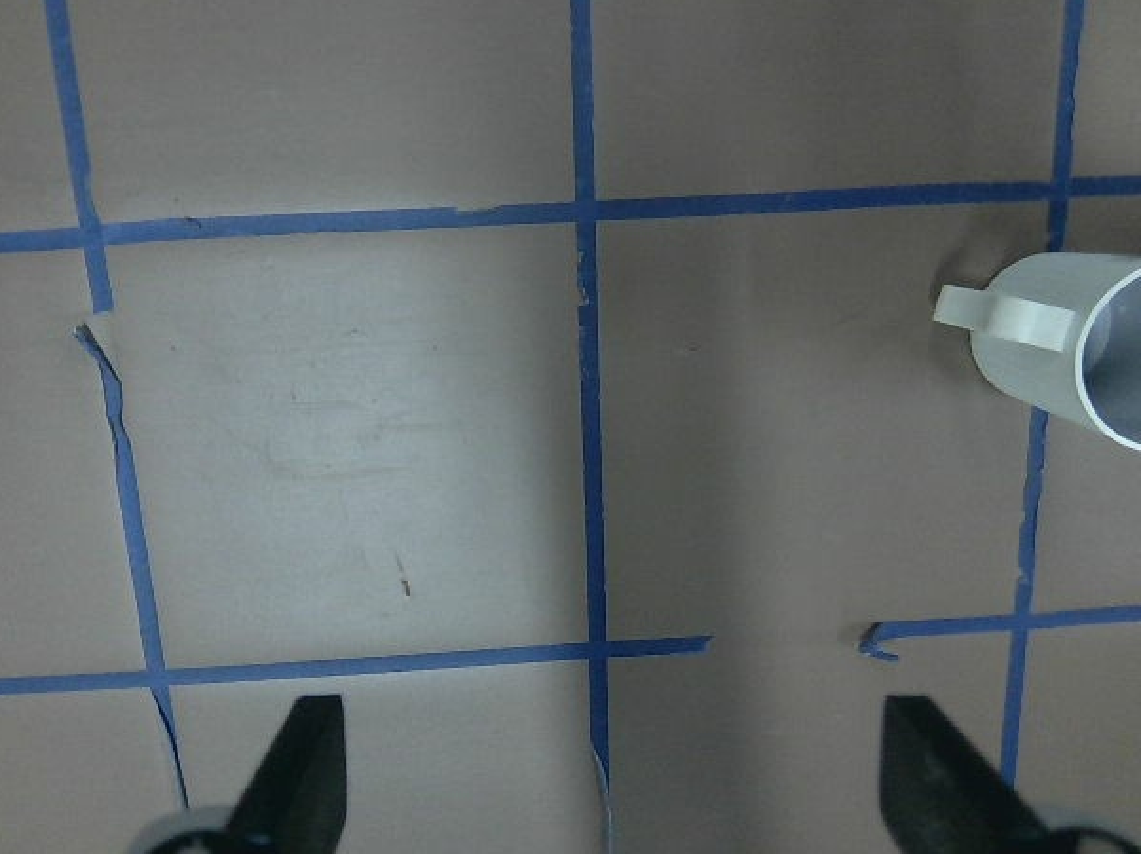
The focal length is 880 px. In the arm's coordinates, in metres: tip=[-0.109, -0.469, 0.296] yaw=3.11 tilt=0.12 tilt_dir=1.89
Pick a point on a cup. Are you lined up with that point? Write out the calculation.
Cup: pixel (1054, 323)
Going straight down, the gripper lands at: (538, 387)
Error right in the picture ≈ 0.217 m
Error up in the picture ≈ 0.041 m
Picture right, in the arm's axes = (cos(yaw), sin(yaw)) = (cos(3.11), sin(3.11)) = (-1.000, 0.032)
Picture up, in the arm's axes = (-sin(yaw), cos(yaw)) = (-0.032, -1.000)
Move = error right × picture right + error up × picture up = 0.217 × (-1.000, 0.032) + 0.041 × (-0.032, -1.000) = (-0.218, -0.034) m
Goal = tip + move = (-0.109, -0.469) + (-0.218, -0.034) = (-0.327, -0.503) m
Length of the move = √((-0.218)² + (-0.034)²) = 0.221 m
Lined up (within 0.02 m)? 0.221 ≥ 0.02, so no
